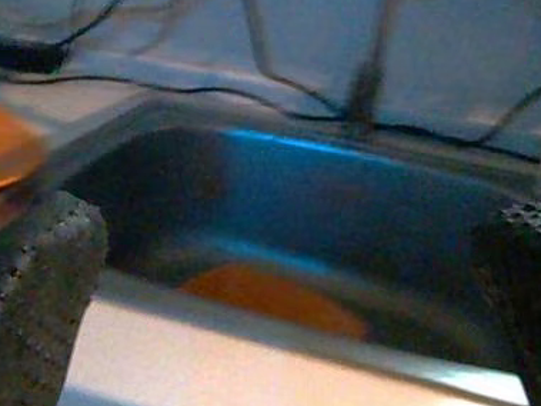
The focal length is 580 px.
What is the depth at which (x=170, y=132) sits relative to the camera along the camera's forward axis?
2.119ft

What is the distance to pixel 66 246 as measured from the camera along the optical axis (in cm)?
8.4

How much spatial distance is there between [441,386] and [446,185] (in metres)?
0.368

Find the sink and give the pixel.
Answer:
[364,233]

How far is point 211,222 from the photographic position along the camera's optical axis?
0.703 meters

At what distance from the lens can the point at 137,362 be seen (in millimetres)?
296

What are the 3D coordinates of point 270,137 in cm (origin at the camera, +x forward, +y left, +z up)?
(67.4, 0.1, 7.7)

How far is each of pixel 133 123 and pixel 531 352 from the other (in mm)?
590

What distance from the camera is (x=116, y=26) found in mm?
754

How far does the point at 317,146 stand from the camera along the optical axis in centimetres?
67.1

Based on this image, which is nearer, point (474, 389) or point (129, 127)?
point (474, 389)

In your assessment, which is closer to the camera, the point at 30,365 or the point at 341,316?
the point at 30,365

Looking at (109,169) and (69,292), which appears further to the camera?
(109,169)

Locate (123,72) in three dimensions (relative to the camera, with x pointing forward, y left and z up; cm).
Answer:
(77.2, 20.3, 18.0)

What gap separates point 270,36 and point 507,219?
2.149 feet

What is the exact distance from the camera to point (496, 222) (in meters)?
0.098

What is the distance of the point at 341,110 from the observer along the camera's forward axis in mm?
722

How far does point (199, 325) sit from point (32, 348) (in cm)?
26.4
